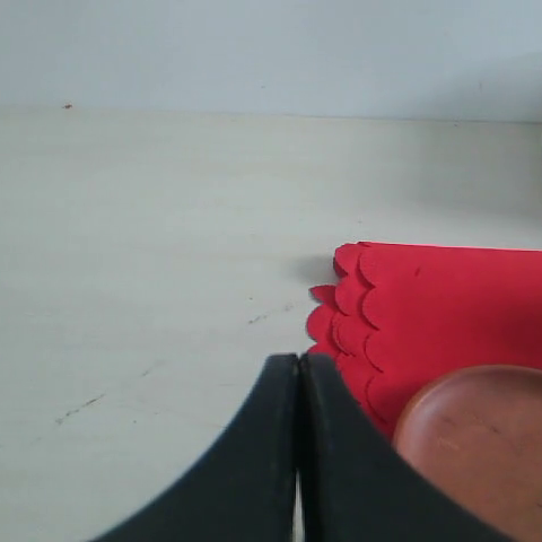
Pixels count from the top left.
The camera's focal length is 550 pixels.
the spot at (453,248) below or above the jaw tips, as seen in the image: above
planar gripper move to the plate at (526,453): 11.5 centimetres to the right / 12.7 centimetres down
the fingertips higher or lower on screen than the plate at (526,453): higher
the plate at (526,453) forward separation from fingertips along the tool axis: 12.9 centimetres
